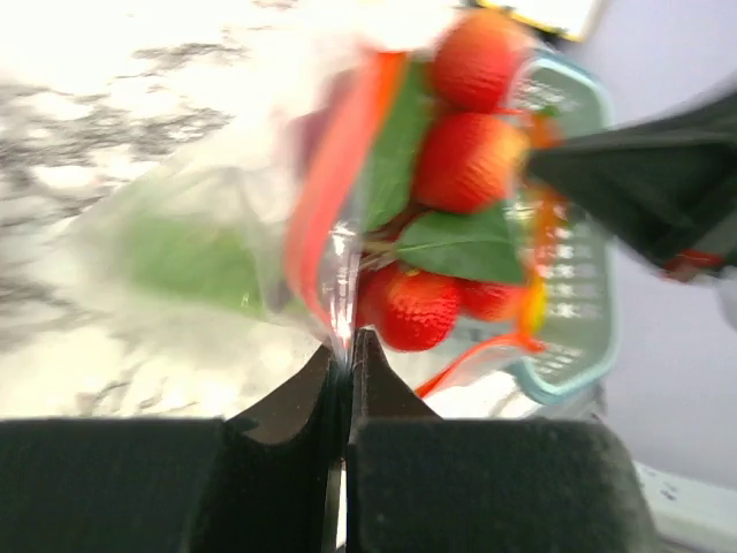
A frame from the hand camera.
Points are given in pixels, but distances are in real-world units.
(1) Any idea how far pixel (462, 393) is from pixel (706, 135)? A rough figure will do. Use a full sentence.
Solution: Pixel (462, 393) and pixel (706, 135) are 44 centimetres apart.
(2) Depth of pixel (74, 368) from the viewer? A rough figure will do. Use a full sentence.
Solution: The z-distance from the camera to pixel (74, 368) is 30 centimetres.
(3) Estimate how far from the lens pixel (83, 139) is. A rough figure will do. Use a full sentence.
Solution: From the viewpoint of this photo, pixel (83, 139) is 31 centimetres away.
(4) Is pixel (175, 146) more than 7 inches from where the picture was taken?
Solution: yes
